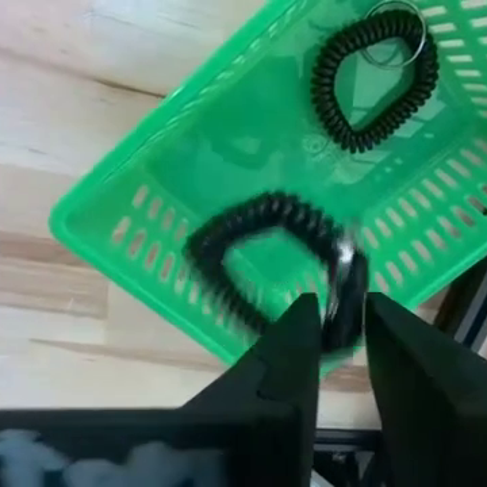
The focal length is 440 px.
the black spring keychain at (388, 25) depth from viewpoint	16 cm.
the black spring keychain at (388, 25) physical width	5 cm.
